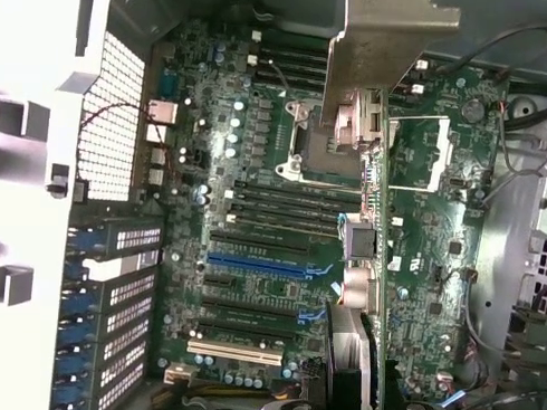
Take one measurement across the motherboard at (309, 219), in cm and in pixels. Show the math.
Real size ≈ 29.7 cm
Opposite edges: (150, 194), (477, 246)
Size in pixels = √((477 - 150)² + (246 - 194)²) = 331 px
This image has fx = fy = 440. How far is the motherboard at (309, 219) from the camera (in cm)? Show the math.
Depth = focal length × real size / size in pixels = 440 × 29.7 / 331 = 39.5 cm
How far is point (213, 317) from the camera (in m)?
0.405
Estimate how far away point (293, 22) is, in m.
0.377
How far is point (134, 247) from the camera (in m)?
0.337
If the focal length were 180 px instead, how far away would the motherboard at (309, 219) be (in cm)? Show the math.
Depth = focal length × real size / size in pixels = 180 × 29.7 / 331 = 16.2 cm
